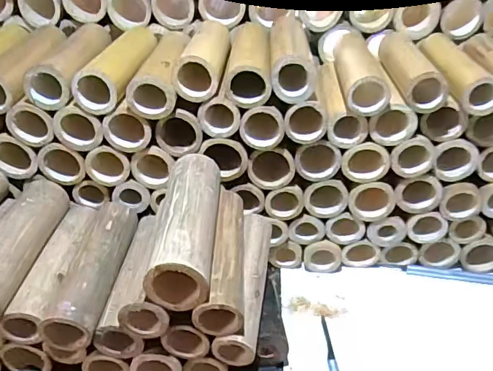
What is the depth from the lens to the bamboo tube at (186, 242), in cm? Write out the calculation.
Edge pixels: (201, 154), (171, 310)
Real size across the line of sight: about 16.4 cm
Size in pixels = sqrt((201 - 171)^2 + (310 - 154)^2) = 159 px
Focal length: about 460 px
Depth = focal length * real size / size in pixels = 460 * 16.4 / 159 = 47.4 cm
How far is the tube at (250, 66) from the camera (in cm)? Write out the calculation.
Edge pixels: (245, 22), (249, 109)
Real size across the line of sight: about 10.7 cm
Size in pixels = sqrt((249 - 245)^2 + (109 - 22)^2) = 87 px
Depth = focal length * real size / size in pixels = 460 * 10.7 / 87 = 56.6 cm
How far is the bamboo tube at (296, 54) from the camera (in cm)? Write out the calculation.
Edge pixels: (289, 15), (294, 104)
Real size across the line of sight: about 10.9 cm
Size in pixels = sqrt((294 - 289)^2 + (104 - 15)^2) = 89 px
Depth = focal length * real size / size in pixels = 460 * 10.9 / 89 = 56.3 cm
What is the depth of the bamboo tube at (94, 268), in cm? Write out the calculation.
Edge pixels: (125, 206), (57, 349)
Real size across the line of sight: about 17.2 cm
Size in pixels = sqrt((125 - 57)^2 + (349 - 206)^2) = 158 px
Depth = focal length * real size / size in pixels = 460 * 17.2 / 158 = 50.1 cm
